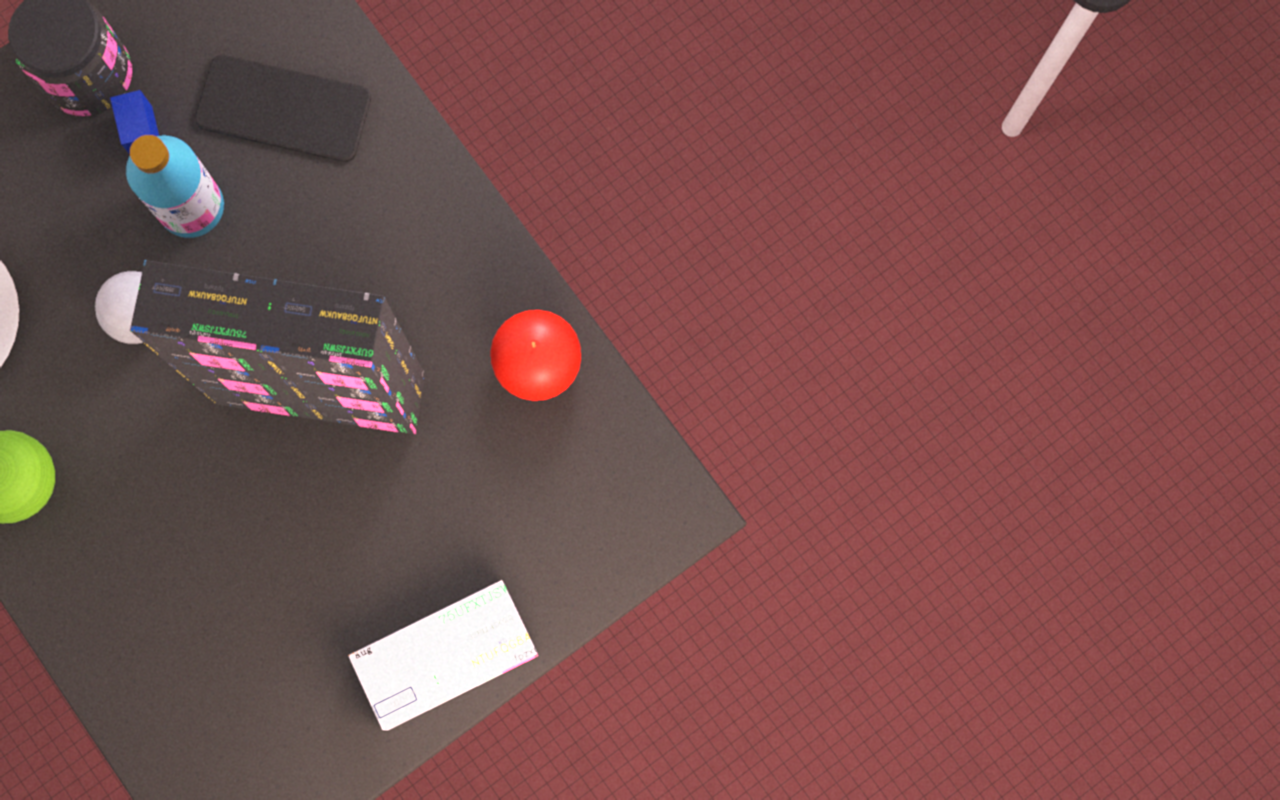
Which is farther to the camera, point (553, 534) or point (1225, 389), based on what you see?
point (1225, 389)

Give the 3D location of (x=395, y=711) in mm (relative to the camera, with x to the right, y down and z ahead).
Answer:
(-209, 267, 1527)

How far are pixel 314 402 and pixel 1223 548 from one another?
4.498 feet

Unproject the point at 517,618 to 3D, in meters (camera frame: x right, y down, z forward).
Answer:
(-0.106, 0.189, 1.543)

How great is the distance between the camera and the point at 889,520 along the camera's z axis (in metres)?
2.378

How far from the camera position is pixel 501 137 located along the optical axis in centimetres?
247.4

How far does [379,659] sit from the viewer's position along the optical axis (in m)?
1.535

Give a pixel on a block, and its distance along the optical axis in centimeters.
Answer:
(133,117), 162.1 centimeters

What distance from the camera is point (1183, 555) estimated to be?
93.42 inches

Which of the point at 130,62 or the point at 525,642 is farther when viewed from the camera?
the point at 130,62

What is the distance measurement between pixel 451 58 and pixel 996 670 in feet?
3.670

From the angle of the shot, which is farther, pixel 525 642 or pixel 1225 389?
pixel 1225 389

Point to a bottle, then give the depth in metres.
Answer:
(174, 185), 1.530 metres

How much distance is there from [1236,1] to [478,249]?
139.3 centimetres

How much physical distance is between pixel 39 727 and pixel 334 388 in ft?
3.652

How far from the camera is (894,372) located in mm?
2416

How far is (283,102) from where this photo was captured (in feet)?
5.449

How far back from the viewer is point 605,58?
2498 mm

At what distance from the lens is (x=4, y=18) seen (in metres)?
2.499
